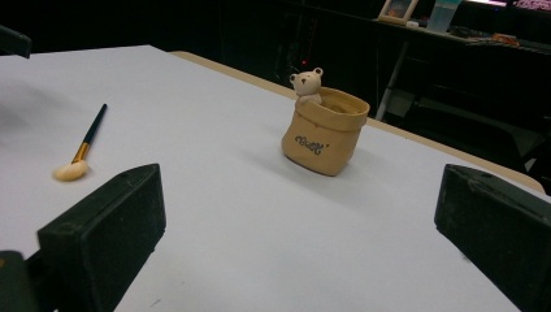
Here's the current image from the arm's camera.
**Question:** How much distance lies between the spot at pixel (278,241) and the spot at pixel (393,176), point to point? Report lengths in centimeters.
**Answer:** Close to 18.0 centimeters.

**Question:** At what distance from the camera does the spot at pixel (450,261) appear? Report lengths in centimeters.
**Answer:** Depth: 23.7 centimeters.

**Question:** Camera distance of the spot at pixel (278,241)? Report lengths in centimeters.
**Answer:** Somewhere near 23.0 centimeters.

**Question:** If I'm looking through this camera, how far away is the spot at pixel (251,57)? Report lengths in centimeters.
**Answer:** About 168.4 centimeters from the camera.

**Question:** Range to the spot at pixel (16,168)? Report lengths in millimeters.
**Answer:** I'd estimate 253 millimeters.

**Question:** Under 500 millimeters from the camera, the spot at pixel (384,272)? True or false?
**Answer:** True.

